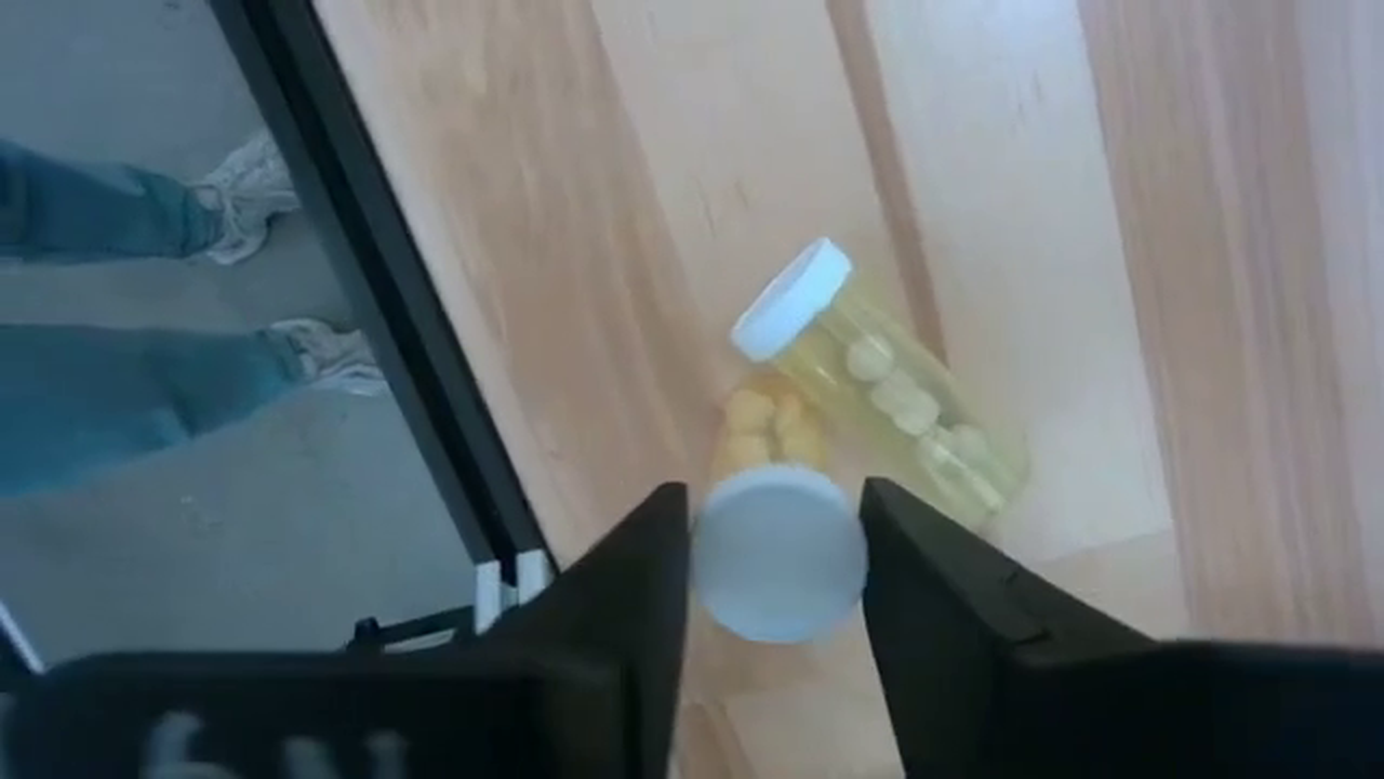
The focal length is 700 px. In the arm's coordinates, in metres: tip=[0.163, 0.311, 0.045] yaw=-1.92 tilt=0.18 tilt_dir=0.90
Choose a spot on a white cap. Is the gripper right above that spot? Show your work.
White cap: pixel (794, 299)
Going straight down, the gripper lands at: (765, 513)
Error right in the picture ≈ 0.001 m
Error up in the picture ≈ 0.029 m
Picture right, in the arm's axes = (cos(yaw), sin(yaw)) = (cos(-1.92), sin(-1.92)) = (-0.342, -0.940)
Picture up, in the arm's axes = (-sin(yaw), cos(yaw)) = (0.940, -0.342)
Move = error right * picture right + error up * picture up = 0.001 * (-0.342, -0.940) + 0.029 * (0.940, -0.342) = (0.027, -0.011) m
Goal = tip + move = (0.163, 0.311) + (0.027, -0.011) = (0.190, 0.300) m
Distance to move = sqrt(0.027^2 + (-0.011)^2) = 0.029 m
Lined up (within 0.02 m)? 0.029 >= 0.02, so no
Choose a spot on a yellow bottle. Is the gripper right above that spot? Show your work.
Yellow bottle: pixel (876, 358)
Going straight down, the gripper lands at: (765, 513)
Error right in the picture ≈ 0.019 m
Error up in the picture ≈ 0.013 m
Picture right, in the arm's axes = (cos(yaw), sin(yaw)) = (cos(-1.92), sin(-1.92)) = (-0.342, -0.940)
Picture up, in the arm's axes = (-sin(yaw), cos(yaw)) = (0.940, -0.342)
Move = error right * picture right + error up * picture up = 0.019 * (-0.342, -0.940) + 0.013 * (0.940, -0.342) = (0.006, -0.022) m
Goal = tip + move = (0.163, 0.311) + (0.006, -0.022) = (0.169, 0.289) m
Distance to move = sqrt(0.006^2 + (-0.022)^2) = 0.023 m
Lined up (within 0.02 m)? 0.023 >= 0.02, so no
